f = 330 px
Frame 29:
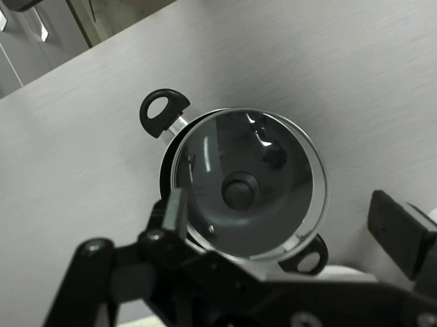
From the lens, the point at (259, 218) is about 559 mm away.
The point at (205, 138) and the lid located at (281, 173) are 138 mm apart.
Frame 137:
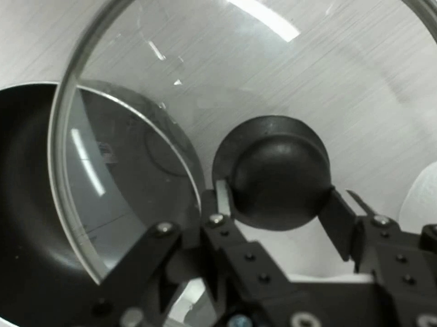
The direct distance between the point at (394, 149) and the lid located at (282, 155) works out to 280 mm.
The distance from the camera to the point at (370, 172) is 384 mm.
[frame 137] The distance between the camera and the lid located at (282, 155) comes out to 150 mm.
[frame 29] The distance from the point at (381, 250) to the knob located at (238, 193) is 315 mm.
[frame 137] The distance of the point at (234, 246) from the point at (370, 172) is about 328 mm.
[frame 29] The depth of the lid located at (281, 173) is 547 mm.
